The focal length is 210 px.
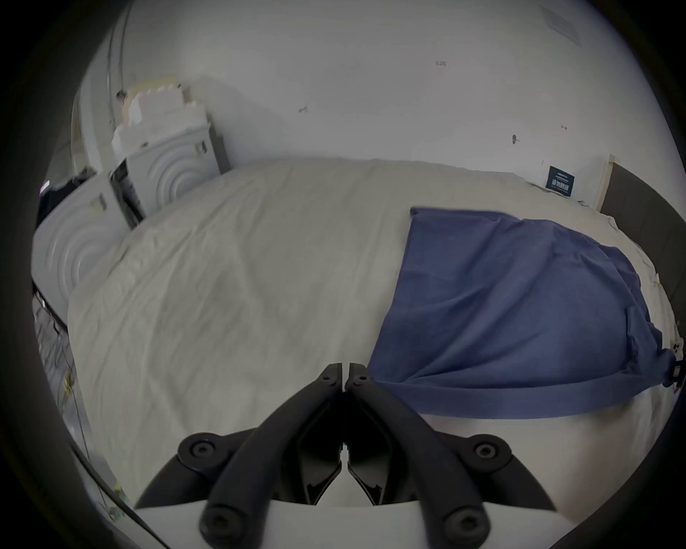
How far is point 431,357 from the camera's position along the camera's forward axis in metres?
0.159

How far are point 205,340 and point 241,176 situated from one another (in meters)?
0.788

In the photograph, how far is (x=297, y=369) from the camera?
0.537ft

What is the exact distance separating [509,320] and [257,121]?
1.321 m

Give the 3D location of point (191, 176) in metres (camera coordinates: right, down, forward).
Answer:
(-0.834, -0.539, 0.841)

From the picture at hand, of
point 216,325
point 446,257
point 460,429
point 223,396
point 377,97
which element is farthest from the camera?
point 377,97

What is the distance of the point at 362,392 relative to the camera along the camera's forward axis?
3.11 inches

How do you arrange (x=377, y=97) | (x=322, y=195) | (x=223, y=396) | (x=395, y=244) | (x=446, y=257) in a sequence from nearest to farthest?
(x=223, y=396), (x=446, y=257), (x=395, y=244), (x=322, y=195), (x=377, y=97)

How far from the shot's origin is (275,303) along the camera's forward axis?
22.0 centimetres

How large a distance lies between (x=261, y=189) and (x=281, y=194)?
0.116 metres

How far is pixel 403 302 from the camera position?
204 millimetres

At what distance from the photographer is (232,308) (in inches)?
8.63

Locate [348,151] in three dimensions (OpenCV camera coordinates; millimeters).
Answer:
(25, -590, 868)

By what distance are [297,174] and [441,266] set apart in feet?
1.899

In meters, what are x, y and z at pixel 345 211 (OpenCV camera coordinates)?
(0.004, -0.116, 0.366)

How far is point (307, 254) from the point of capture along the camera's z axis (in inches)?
11.01

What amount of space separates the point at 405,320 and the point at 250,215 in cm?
37.5

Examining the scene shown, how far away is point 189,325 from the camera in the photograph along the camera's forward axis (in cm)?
20.3

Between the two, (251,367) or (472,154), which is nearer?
(251,367)

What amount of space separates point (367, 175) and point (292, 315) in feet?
1.579

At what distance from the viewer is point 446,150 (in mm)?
711

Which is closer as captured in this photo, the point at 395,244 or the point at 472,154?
the point at 395,244

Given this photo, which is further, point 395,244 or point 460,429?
point 395,244
